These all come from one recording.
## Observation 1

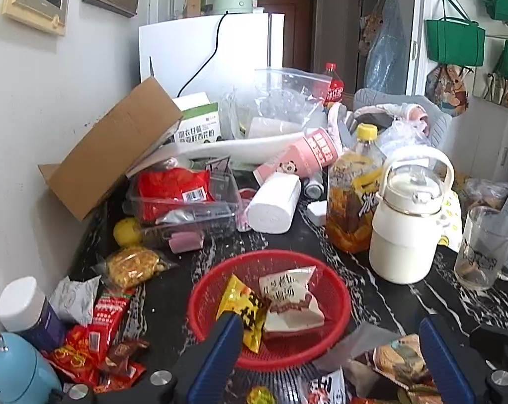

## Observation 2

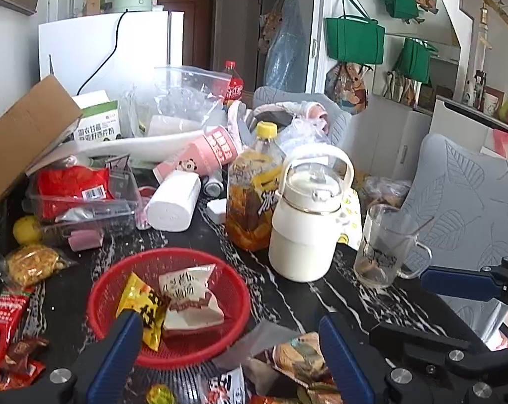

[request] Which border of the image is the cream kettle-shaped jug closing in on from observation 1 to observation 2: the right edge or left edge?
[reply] Left edge
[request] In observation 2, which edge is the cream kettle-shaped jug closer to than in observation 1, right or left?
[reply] Left
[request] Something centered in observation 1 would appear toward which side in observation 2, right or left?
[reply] Left
